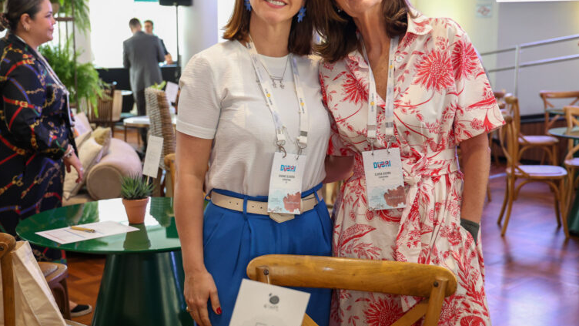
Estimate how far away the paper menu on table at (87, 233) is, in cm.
252.9
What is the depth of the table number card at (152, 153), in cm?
294.7
